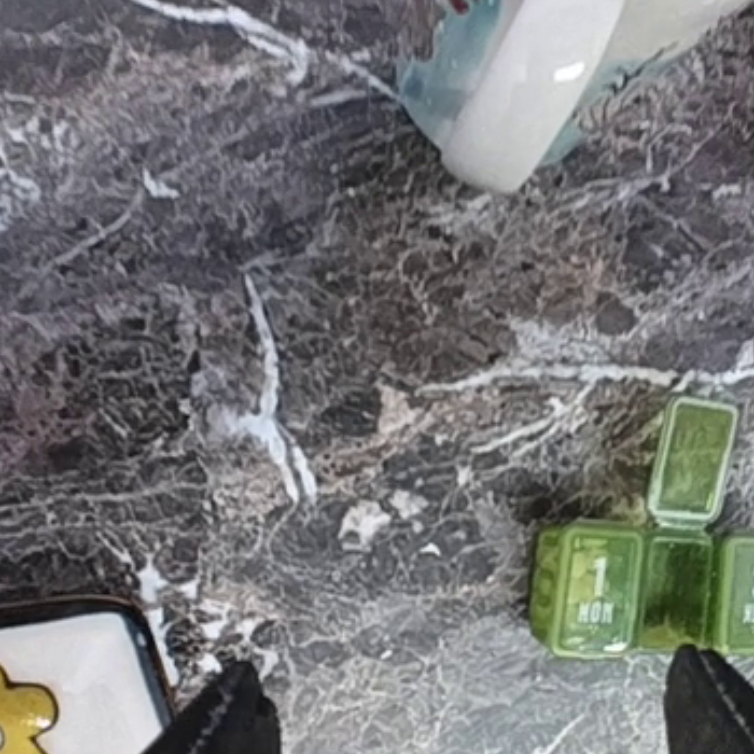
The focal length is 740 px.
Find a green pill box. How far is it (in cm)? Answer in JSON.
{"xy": [694, 444], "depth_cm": 22.6}
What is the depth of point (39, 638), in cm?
16.4
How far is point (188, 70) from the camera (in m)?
0.235
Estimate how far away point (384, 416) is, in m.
0.225
